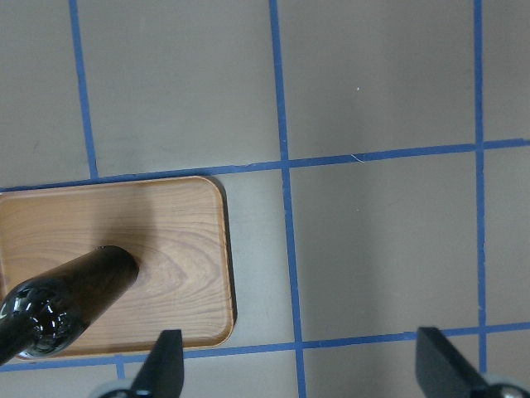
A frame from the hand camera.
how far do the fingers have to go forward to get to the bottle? The bottle: 149 mm.
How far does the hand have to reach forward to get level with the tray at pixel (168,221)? Estimated 333 mm.
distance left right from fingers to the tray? From here, 142 mm left.
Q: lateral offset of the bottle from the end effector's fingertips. I'd say 195 mm left.
